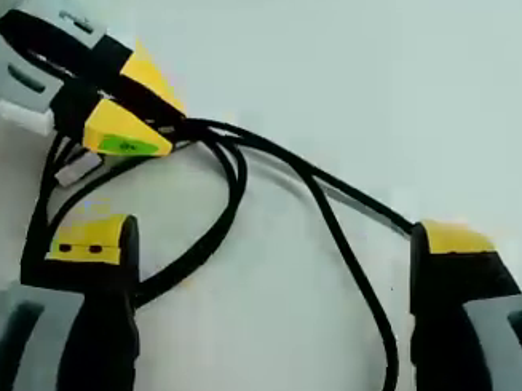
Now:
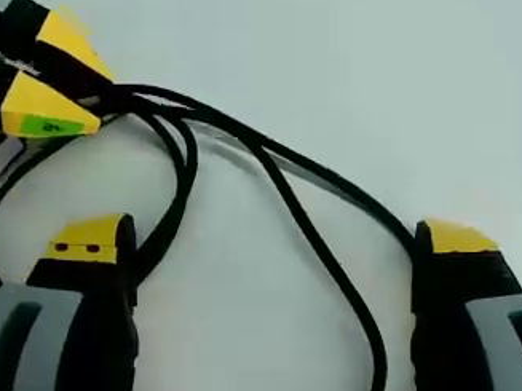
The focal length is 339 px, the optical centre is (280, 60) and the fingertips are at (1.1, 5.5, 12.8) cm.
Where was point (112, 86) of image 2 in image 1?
[185, 119]
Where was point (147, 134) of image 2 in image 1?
[210, 160]
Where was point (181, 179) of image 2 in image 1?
[232, 198]
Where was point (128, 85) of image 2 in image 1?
[199, 119]
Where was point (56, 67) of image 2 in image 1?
[136, 98]
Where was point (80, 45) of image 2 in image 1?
[158, 81]
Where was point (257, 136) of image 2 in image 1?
[309, 166]
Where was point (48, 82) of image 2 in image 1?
[129, 109]
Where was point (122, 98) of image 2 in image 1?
[193, 129]
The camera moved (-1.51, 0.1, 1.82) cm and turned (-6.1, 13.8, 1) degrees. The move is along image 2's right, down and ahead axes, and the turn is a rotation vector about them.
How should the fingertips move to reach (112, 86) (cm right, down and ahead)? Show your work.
Same point in image 1: (185, 119)
Lens distortion: too large to triangulate
Depth ≈ 15.3 cm
Right of the camera ≈ -8.3 cm
Down from the camera ≈ 1.3 cm
Offset = (right, down, depth) − fingertips = (-8.3, 1.3, 15.3) − (1.1, 5.5, 12.8) = (-9.4, -4.2, 2.5) cm
Is that point where the fingertips would close? no
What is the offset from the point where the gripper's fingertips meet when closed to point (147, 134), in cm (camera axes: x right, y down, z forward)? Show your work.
Same point in image 1: (210, 160)
Lens distortion: too large to triangulate
Depth ≈ 14.7 cm
Right of the camera ≈ -6.2 cm
Down from the camera ≈ 3.5 cm
Offset = (right, down, depth) − fingertips = (-6.2, 3.5, 14.7) − (1.1, 5.5, 12.8) = (-7.3, -2.0, 1.9) cm
Is that point where the fingertips would close? no
